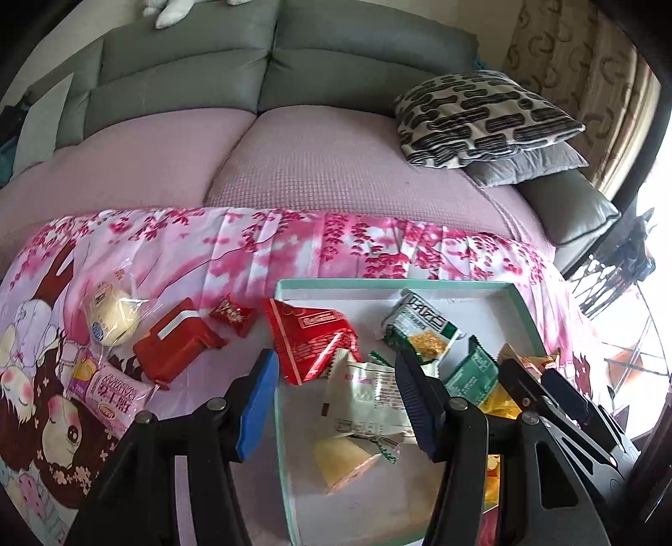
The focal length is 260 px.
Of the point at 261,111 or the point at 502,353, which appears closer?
the point at 502,353

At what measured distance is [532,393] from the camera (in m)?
0.11

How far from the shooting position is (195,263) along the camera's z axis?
24.9 cm

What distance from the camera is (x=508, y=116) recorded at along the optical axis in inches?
13.15

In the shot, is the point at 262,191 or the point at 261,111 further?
the point at 261,111

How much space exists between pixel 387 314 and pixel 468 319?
4.02 inches

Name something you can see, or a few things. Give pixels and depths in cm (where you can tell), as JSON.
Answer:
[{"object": "wrapped bun", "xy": [111, 321]}, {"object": "white packet", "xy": [365, 398], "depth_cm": 16.2}, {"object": "red triangular packet", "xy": [313, 340], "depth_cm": 17.3}, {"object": "cloth", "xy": [251, 248], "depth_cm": 27.7}, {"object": "red pack", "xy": [176, 346], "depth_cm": 17.8}, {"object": "teal-rimmed white box", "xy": [395, 283], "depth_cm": 25.2}]

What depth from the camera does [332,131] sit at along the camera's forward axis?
500 mm

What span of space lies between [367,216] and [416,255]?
91mm

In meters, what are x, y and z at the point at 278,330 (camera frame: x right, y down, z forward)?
(-0.040, 0.030, 0.179)

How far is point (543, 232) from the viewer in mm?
477

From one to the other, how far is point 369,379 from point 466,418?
0.361ft

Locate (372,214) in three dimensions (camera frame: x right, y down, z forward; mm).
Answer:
(54, -107, 360)

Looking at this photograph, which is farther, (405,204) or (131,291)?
(405,204)

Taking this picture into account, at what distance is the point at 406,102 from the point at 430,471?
691 mm

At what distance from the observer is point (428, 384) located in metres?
0.09

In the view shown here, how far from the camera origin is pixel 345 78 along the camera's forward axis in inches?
24.25

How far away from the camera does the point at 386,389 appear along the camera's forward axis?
0.17 metres
